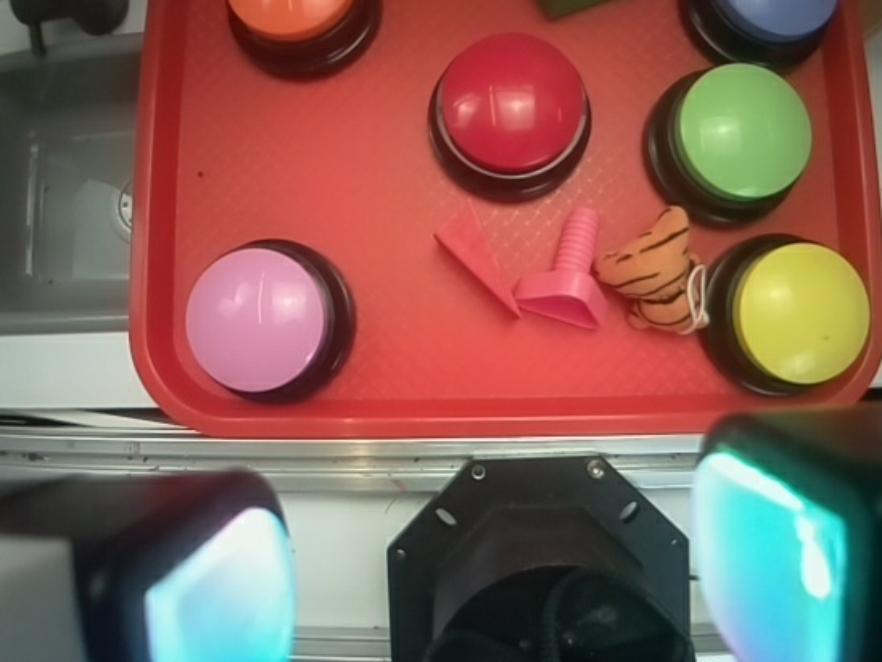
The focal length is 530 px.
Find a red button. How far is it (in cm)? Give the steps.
Position in the image: (511, 105)
Edges: (433, 103), (586, 103)
Size in the image = 586 - 433 = 153 px
Physical size ≈ 7.6 cm
Depth = focal length * physical size / size in the image = 530 * 7.6 / 153 = 26.3 cm
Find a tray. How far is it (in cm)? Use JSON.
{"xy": [169, 206], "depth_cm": 28.3}
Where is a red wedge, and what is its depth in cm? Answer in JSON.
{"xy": [480, 260], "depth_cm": 25.9}
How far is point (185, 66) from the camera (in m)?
0.29
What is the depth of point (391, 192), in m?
0.29
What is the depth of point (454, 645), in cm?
18.7
